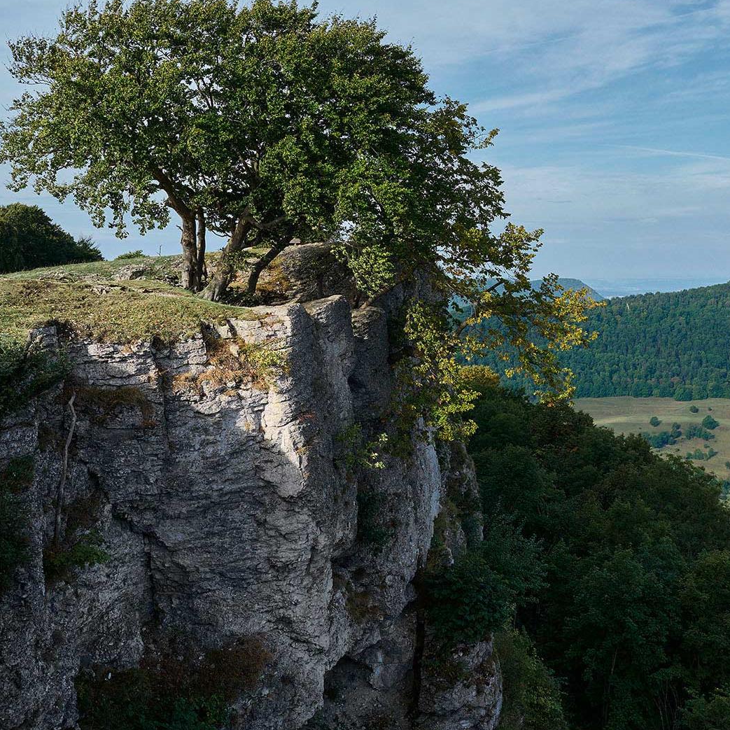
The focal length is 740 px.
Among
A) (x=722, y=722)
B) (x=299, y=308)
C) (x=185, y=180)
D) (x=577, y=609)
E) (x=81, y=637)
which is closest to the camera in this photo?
(x=81, y=637)

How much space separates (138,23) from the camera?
21743mm

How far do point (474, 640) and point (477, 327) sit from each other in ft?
35.3

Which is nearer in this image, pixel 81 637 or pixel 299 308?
pixel 81 637

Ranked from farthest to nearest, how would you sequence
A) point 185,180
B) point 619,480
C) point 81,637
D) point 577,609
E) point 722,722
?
point 619,480
point 577,609
point 722,722
point 185,180
point 81,637

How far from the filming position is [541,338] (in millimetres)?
24554

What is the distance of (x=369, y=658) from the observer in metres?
24.6

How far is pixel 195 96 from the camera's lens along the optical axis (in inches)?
880

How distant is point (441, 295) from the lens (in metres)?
30.1

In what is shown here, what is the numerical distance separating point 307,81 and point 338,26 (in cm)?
277

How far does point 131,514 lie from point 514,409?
4442 centimetres

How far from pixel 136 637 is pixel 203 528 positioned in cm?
286

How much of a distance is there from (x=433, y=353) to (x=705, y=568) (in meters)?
23.1

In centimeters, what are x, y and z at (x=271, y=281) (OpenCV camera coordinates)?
(-337, -302, 2648)

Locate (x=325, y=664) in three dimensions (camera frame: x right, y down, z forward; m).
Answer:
(-1.10, 8.39, 21.06)

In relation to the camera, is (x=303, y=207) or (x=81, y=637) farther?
(x=303, y=207)

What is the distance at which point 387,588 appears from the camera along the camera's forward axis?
969 inches

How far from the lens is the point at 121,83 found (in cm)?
2082

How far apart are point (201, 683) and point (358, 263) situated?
39.8ft

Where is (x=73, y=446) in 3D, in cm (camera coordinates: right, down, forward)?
(-654, 181, 1657)

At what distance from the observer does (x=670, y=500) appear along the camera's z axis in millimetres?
52284

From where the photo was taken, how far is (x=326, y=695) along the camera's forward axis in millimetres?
23952

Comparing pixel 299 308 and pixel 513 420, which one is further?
pixel 513 420
